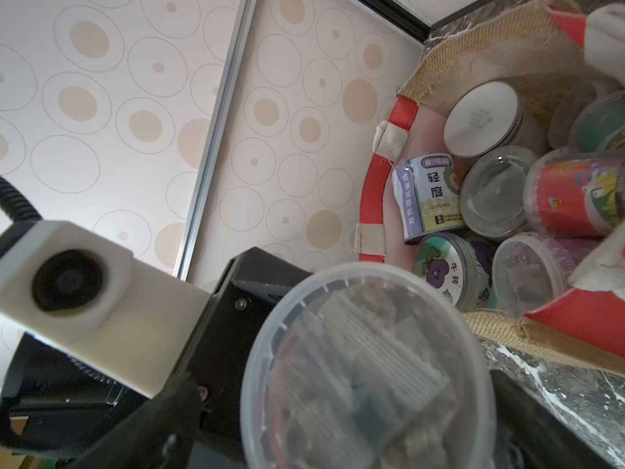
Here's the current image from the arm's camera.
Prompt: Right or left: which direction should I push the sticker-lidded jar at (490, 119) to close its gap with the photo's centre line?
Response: left

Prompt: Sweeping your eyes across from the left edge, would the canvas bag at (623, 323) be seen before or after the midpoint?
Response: after

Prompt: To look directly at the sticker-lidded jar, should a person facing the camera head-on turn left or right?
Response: left

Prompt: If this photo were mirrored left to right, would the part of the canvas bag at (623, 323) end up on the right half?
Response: no

